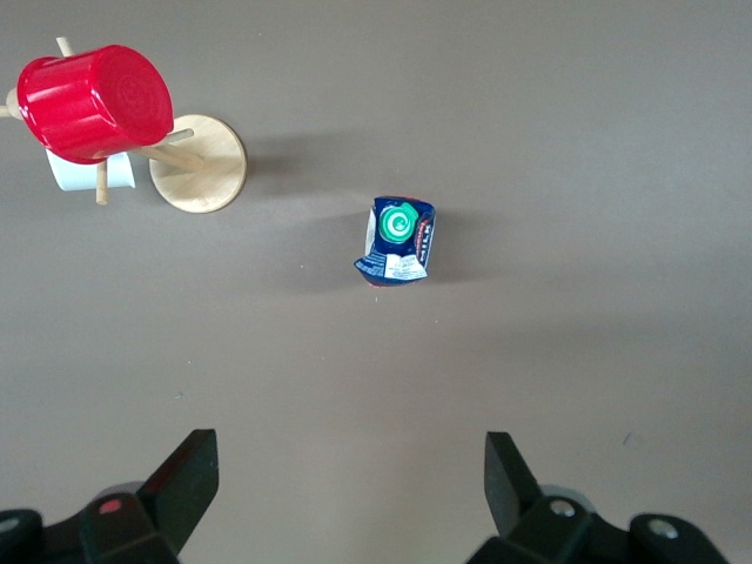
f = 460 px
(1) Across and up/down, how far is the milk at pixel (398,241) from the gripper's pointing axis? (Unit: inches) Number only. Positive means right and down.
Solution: (+1.1, -3.2)
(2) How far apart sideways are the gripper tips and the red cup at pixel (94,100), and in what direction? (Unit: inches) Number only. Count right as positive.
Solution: -6.7
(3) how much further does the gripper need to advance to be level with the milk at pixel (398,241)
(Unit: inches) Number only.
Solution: 9.8
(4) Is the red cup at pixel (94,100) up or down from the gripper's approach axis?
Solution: up
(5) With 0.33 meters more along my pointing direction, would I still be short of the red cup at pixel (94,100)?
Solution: No
